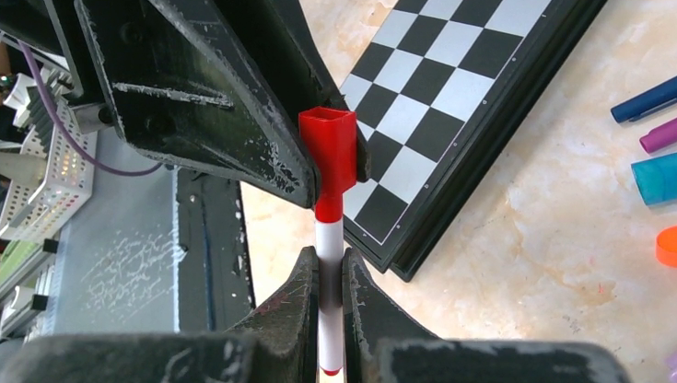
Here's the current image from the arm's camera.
Query: Determine whether the spot at pixel <190, 49> or the spot at pixel <465, 291> is closer to the camera. Answer in a sentence.
Result: The spot at pixel <190, 49> is closest.
Query: From the camera's point of view, is the spot at pixel <89, 303> or the spot at pixel <235, 80> farther away? Answer in a sentence.
Result: That's the spot at pixel <89, 303>.
Query: Give the depth of the spot at pixel <531, 203> relative to the camera. I need it in centimetres. Tell me briefly.
Result: 27.2 centimetres or so.
Query: Find which of the spot at pixel <145, 171> and the spot at pixel <63, 256> lies farther from the camera. Answer in a sentence.
Result: The spot at pixel <63, 256> sits farther back.
Query: Estimate the real-world distance between the spot at pixel <63, 256> and the spot at pixel <235, 80>. I need it in centimetres. Tell me briefly.
Result: 84.1 centimetres or so.
